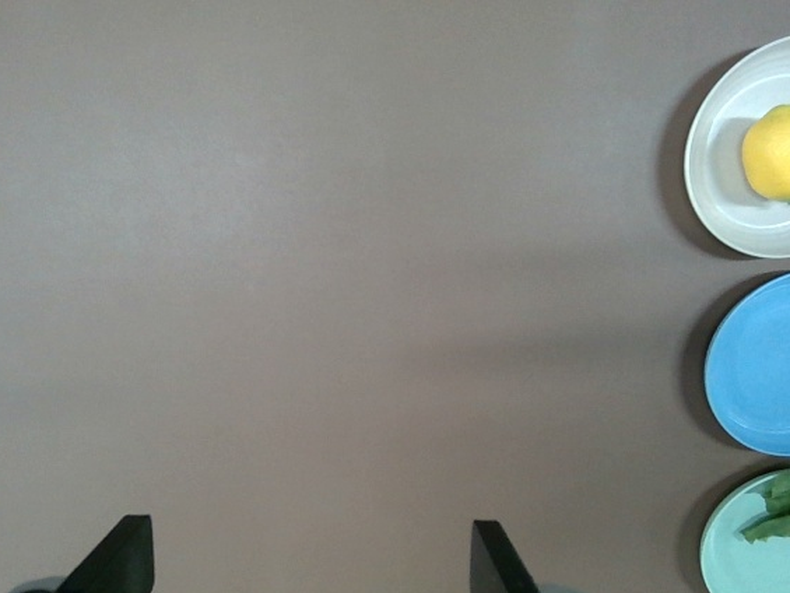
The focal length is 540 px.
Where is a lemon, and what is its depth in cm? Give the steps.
Pixel: (769, 153)
Endpoints: (765, 115), (765, 197)
Span in pixels = 197 - 115 = 82 px
Actual span: about 7.2 cm
Depth = focal length * actual span / span in pixels = 540 * 7.2 / 82 = 47.4 cm
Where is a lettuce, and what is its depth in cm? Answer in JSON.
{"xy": [769, 522], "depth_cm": 59.0}
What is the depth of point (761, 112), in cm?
51.2
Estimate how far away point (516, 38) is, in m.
0.51
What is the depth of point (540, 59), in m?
0.51
